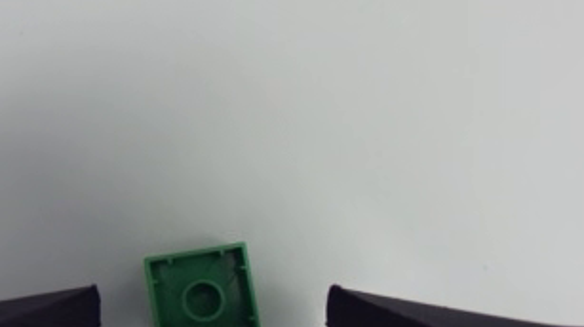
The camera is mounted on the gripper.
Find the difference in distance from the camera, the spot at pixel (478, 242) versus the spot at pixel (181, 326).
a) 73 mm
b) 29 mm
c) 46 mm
c)
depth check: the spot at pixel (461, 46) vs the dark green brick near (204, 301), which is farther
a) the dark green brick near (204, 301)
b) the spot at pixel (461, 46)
b)
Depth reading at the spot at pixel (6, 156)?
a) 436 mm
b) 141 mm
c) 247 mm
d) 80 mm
b)
